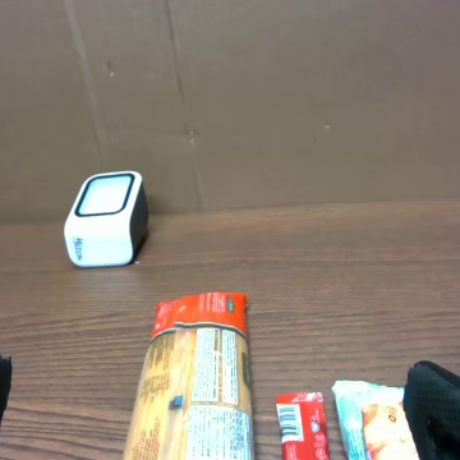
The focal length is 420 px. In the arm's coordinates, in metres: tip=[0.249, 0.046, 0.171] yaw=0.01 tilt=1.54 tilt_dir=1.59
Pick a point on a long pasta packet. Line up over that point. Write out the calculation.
Long pasta packet: pixel (196, 382)
Going straight down, the gripper lands: below the picture
Gap right in the picture ≈ -0.033 m
Gap up in the picture ≈ 0.143 m
Picture right, in the arm's axes = (cos(yaw), sin(yaw)) = (cos(0.01), sin(0.01)) = (1.000, 0.010)
Picture up, in the arm's axes = (-sin(yaw), cos(yaw)) = (-0.010, 1.000)
Move = gap right * picture right + gap up * picture up = -0.033 * (1.000, 0.010) + 0.143 * (-0.010, 1.000) = (-0.034, 0.143) m
Goal = tip + move = (0.249, 0.046) + (-0.034, 0.143) = (0.215, 0.189) m
Distance to move = sqrt((-0.034)^2 + 0.143^2) = 0.147 m
Lined up to begin with (within 0.02 m)? 0.147 >= 0.02, so no
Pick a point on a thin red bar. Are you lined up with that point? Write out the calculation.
Thin red bar: pixel (303, 426)
Going straight down, the gripper lands: below the picture
Gap right in the picture ≈ 0.037 m
Gap up in the picture ≈ 0.118 m
Picture right, in the arm's axes = (cos(yaw), sin(yaw)) = (cos(0.01), sin(0.01)) = (1.000, 0.010)
Picture up, in the arm's axes = (-sin(yaw), cos(yaw)) = (-0.010, 1.000)
Move = gap right * picture right + gap up * picture up = 0.037 * (1.000, 0.010) + 0.118 * (-0.010, 1.000) = (0.036, 0.118) m
Goal = tip + move = (0.249, 0.046) + (0.036, 0.118) = (0.285, 0.164) m
Distance to move = sqrt(0.036^2 + 0.118^2) = 0.123 m
Lined up (within 0.02 m)? 0.123 >= 0.02, so no
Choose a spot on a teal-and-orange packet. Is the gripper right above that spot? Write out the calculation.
Teal-and-orange packet: pixel (375, 419)
Going straight down, the gripper lands: below the picture
Gap right in the picture ≈ 0.073 m
Gap up in the picture ≈ 0.089 m
Picture right, in the arm's axes = (cos(yaw), sin(yaw)) = (cos(0.01), sin(0.01)) = (1.000, 0.010)
Picture up, in the arm's axes = (-sin(yaw), cos(yaw)) = (-0.010, 1.000)
Move = gap right * picture right + gap up * picture up = 0.073 * (1.000, 0.010) + 0.089 * (-0.010, 1.000) = (0.072, 0.090) m
Goal = tip + move = (0.249, 0.046) + (0.072, 0.090) = (0.321, 0.136) m
Distance to move = sqrt(0.072^2 + 0.090^2) = 0.115 m
Lined up (within 0.02 m)? 0.115 >= 0.02, so no
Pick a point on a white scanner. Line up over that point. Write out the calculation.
White scanner: pixel (107, 219)
Going straight down, the gripper lands: below the picture
Gap right in the picture ≈ -0.150 m
Gap up in the picture ≈ 0.399 m
Picture right, in the arm's axes = (cos(yaw), sin(yaw)) = (cos(0.01), sin(0.01)) = (1.000, 0.010)
Picture up, in the arm's axes = (-sin(yaw), cos(yaw)) = (-0.010, 1.000)
Move = gap right * picture right + gap up * picture up = -0.150 * (1.000, 0.010) + 0.399 * (-0.010, 1.000) = (-0.154, 0.398) m
Goal = tip + move = (0.249, 0.046) + (-0.154, 0.398) = (0.095, 0.444) m
Distance to move = sqrt((-0.154)^2 + 0.398^2) = 0.427 m
Lined up to begin with (within 0.02 m)? 0.427 >= 0.02, so no
